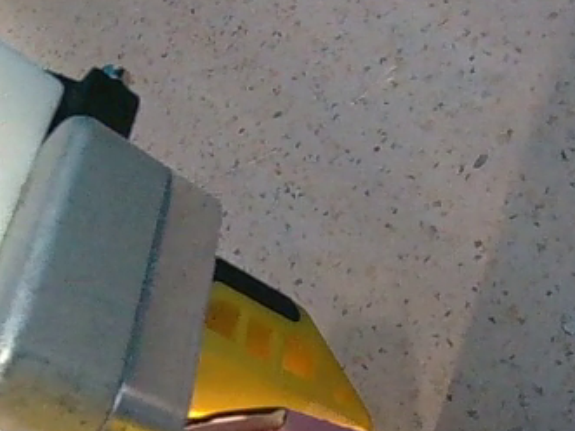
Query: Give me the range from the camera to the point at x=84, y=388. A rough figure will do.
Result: 7 centimetres
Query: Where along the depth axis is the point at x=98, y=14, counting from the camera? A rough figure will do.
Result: 41 centimetres
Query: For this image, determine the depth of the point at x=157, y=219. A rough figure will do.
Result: 9 centimetres
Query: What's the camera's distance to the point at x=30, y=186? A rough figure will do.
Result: 8 centimetres
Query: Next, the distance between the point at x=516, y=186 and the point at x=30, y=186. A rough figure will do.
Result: 18 centimetres
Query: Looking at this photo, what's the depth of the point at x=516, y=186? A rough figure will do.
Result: 22 centimetres
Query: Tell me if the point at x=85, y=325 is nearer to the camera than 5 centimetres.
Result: nope
